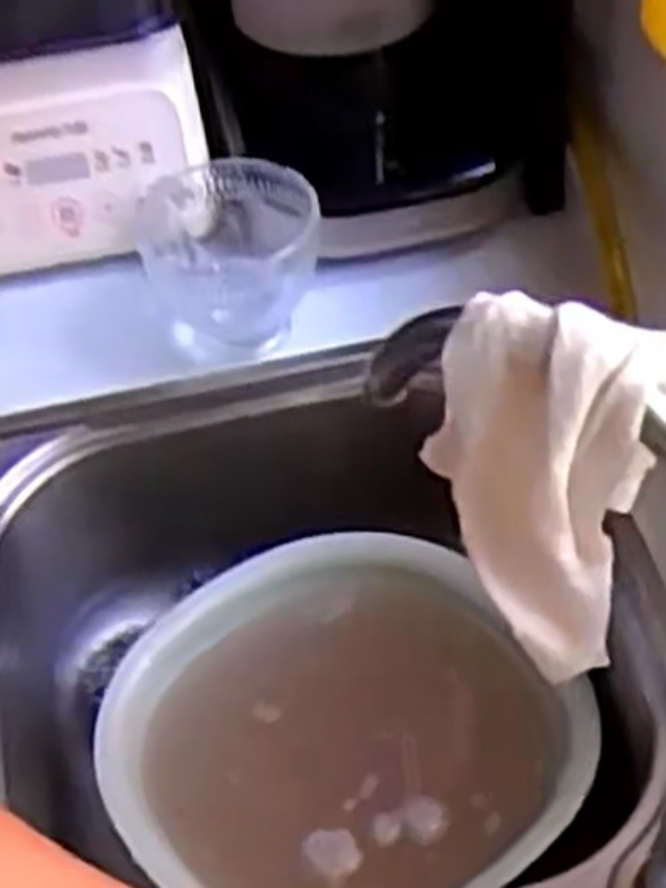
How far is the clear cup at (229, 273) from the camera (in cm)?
81.6
